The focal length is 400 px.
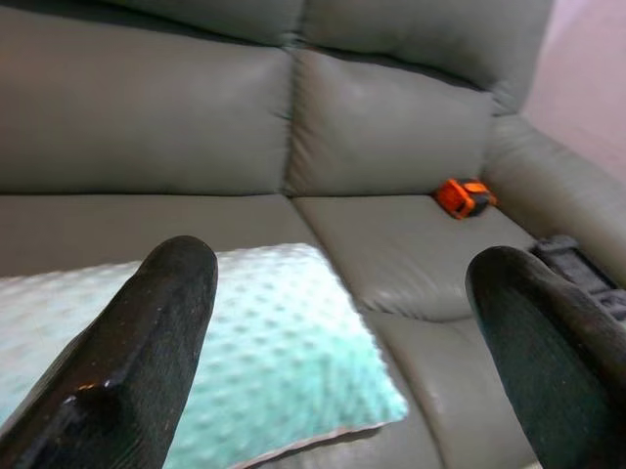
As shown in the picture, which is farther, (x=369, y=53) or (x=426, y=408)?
(x=369, y=53)

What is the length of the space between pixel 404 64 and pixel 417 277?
18.77 inches

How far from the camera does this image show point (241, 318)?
37.7 centimetres

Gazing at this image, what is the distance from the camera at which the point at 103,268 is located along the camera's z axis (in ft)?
1.329

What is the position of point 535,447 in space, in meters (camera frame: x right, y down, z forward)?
(0.042, 0.041, 0.077)

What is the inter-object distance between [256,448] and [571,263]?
2.620 ft

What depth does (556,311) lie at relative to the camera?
71 mm

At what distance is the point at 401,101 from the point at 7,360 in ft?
2.661

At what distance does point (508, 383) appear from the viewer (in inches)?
3.39

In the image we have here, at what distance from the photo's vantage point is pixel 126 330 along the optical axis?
0.063 meters

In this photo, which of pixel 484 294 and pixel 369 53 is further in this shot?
pixel 369 53

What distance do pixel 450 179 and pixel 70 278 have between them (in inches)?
32.68

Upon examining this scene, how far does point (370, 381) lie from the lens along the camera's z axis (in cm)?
41.4

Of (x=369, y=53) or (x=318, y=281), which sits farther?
(x=369, y=53)

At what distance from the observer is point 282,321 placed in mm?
390

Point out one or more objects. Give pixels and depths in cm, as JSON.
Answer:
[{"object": "pillow", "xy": [275, 353], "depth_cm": 36.8}]

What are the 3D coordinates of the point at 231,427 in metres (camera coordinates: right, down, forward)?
(-0.071, 0.159, 0.329)

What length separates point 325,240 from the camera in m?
0.777
